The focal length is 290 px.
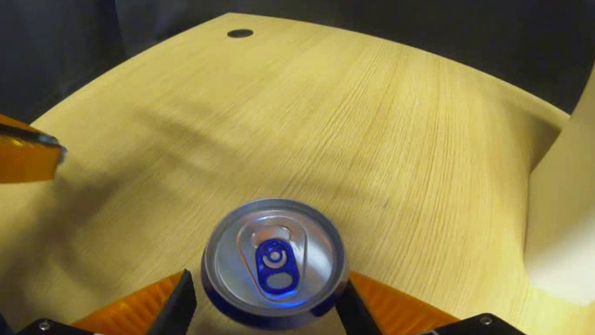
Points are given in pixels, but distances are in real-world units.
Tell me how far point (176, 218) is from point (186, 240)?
26mm

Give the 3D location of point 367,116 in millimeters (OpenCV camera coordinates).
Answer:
(84, -67, 319)

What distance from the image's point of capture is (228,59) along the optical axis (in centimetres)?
40.7

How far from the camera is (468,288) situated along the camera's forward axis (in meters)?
0.181

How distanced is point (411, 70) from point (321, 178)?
29.9 centimetres

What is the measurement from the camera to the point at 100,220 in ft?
0.647

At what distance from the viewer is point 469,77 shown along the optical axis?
1.370ft

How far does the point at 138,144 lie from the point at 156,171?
2.19 inches

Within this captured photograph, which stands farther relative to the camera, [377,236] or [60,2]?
[60,2]

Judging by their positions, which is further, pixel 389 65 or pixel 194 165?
pixel 389 65

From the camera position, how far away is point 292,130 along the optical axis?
0.295m

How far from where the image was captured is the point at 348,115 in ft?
1.041

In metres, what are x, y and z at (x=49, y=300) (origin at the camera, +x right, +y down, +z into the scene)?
(-0.198, 0.131, 0.135)

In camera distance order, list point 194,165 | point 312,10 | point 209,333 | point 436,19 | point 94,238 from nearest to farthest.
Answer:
point 209,333, point 94,238, point 194,165, point 436,19, point 312,10

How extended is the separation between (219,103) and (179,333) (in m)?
0.287

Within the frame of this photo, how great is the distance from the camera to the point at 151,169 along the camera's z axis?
0.245m

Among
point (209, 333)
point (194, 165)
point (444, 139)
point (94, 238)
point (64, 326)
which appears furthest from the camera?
point (444, 139)

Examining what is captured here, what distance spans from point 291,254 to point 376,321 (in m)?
0.051

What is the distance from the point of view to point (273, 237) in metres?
0.109

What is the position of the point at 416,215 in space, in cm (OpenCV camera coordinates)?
(10.6, 4.8, 23.0)

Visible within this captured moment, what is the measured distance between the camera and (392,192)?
0.806ft

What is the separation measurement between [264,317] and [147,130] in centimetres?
27.4

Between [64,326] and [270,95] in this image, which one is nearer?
[64,326]
